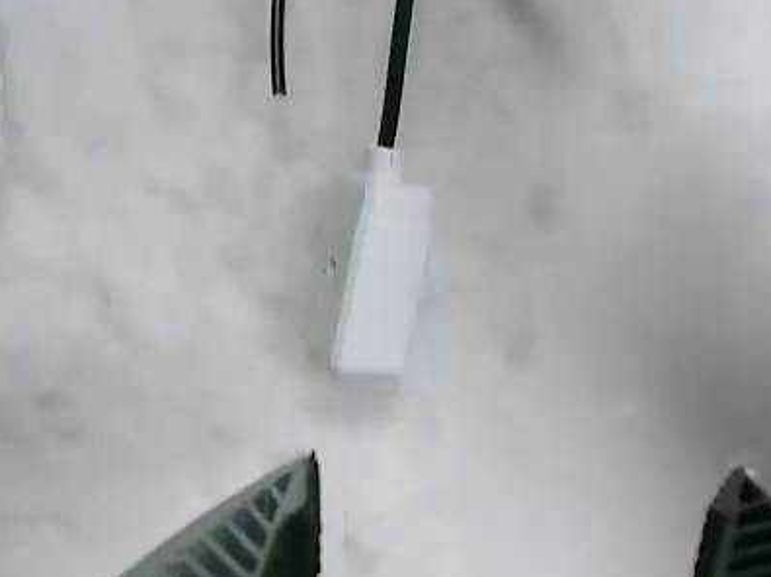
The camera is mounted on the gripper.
I'd like to know the width of the white plug seen at column 387, row 266.
Somewhere near 0.021 m.
Need depth of the white plug seen at column 387, row 266 from the camera.
I'd estimate 0.238 m.
How long is the white plug seen at column 387, row 266 physically?
Roughly 0.054 m.
